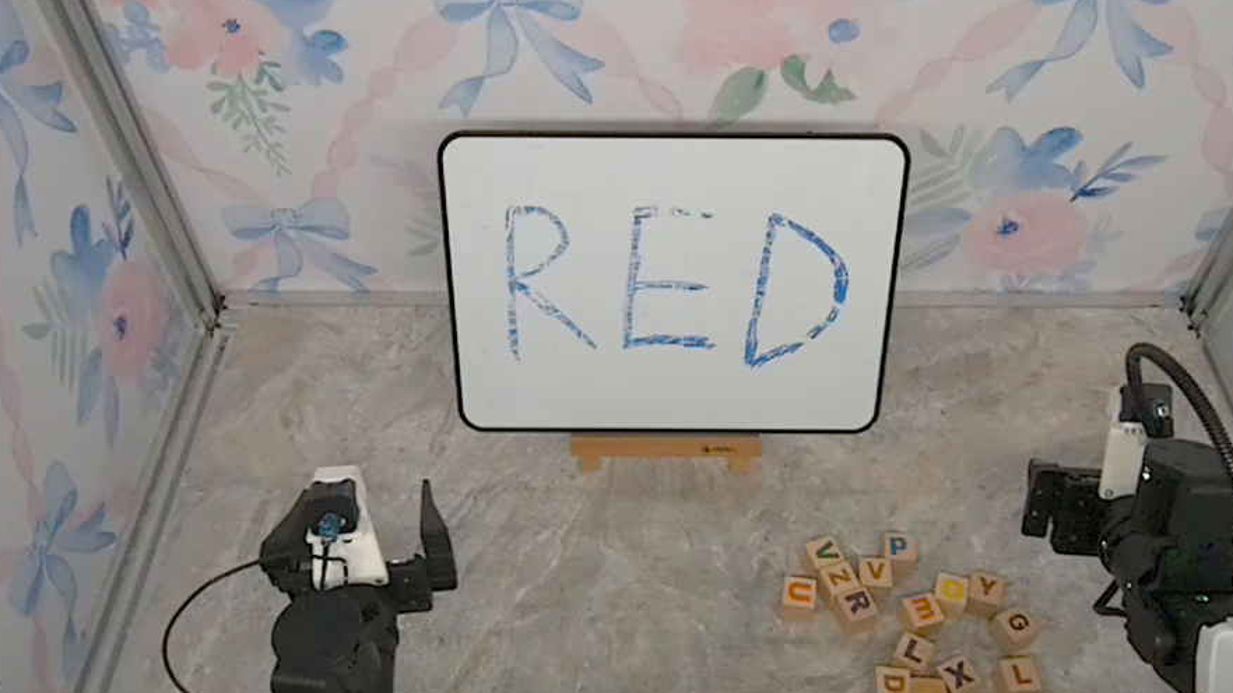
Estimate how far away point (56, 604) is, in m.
0.973
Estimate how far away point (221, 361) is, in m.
1.201
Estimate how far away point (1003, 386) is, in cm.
116.1
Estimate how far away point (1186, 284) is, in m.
1.264
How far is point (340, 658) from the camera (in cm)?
65.1
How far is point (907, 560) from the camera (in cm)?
99.4
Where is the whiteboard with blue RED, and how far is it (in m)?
(599, 282), 0.984 m
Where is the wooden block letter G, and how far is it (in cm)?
(1018, 628), 94.2 cm
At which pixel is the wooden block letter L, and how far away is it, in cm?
(1019, 678), 91.2 cm
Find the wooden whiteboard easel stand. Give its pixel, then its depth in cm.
(740, 450), 104.1 cm
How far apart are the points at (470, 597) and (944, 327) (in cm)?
62.7
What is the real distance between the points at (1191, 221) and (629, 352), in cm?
68.6
